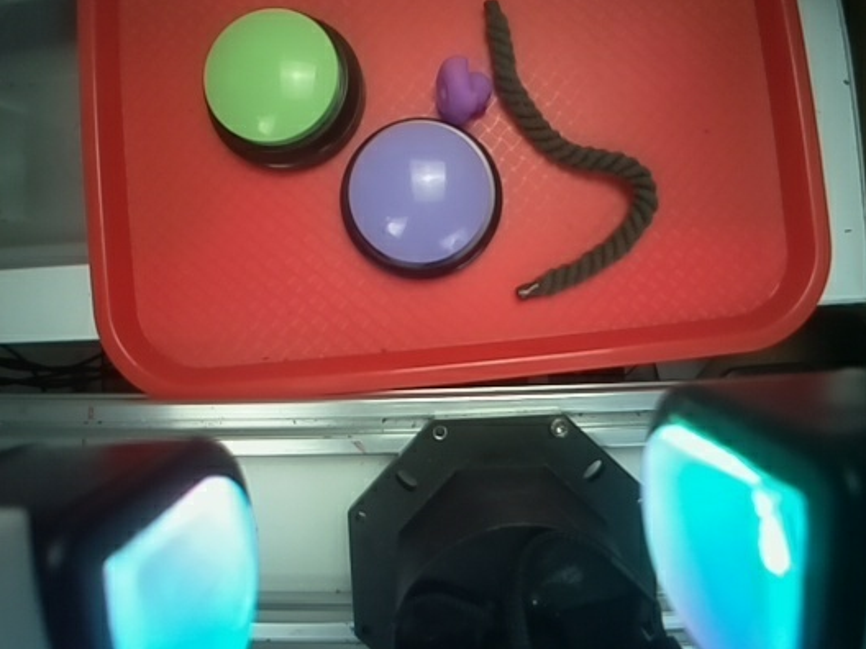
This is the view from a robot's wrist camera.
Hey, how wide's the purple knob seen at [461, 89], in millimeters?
29 mm

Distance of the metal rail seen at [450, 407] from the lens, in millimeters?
282 mm

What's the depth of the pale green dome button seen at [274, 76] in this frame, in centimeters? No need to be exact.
27 cm

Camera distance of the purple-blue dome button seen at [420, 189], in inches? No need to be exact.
11 in

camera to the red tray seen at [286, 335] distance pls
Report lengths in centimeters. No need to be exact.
30 cm

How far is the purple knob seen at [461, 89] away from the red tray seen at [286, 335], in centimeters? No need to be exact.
16 cm

